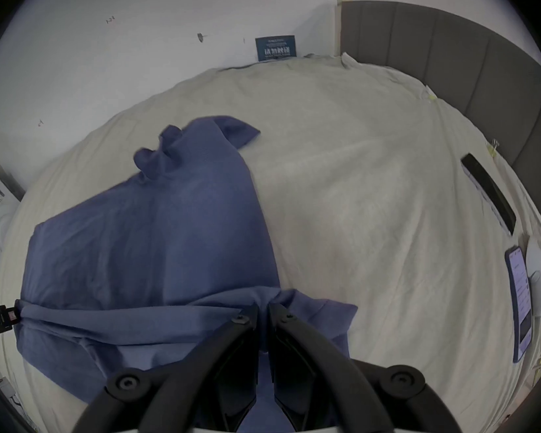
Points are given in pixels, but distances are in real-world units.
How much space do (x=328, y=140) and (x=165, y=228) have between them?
20.9 centimetres

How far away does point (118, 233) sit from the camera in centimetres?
16.9

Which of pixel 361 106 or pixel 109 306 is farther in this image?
pixel 361 106

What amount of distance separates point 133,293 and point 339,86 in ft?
1.573

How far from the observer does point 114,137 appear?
1.172ft

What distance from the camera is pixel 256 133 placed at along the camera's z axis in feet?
0.743

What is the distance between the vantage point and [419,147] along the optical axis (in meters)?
0.197

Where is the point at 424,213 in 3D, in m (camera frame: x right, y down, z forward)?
(0.157, -0.005, 0.148)

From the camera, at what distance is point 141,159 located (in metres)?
0.214

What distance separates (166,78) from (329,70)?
0.670 metres

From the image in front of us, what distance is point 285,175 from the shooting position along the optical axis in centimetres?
18.7

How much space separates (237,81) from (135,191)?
1.297 ft

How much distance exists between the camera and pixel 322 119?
24.2 cm

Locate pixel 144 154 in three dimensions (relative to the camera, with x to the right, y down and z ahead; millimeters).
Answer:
(-183, -92, 222)

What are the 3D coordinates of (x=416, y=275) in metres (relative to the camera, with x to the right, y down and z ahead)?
(0.124, 0.048, 0.121)

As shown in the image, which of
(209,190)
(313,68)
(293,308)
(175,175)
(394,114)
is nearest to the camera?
(293,308)

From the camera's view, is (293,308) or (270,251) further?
(270,251)

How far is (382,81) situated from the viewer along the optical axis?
1.120 ft

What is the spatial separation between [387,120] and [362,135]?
8.1 centimetres

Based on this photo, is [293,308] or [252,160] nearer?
[293,308]

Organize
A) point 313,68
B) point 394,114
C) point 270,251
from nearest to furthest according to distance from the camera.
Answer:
1. point 270,251
2. point 394,114
3. point 313,68

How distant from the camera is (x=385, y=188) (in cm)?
16.7

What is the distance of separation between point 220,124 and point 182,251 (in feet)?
0.520
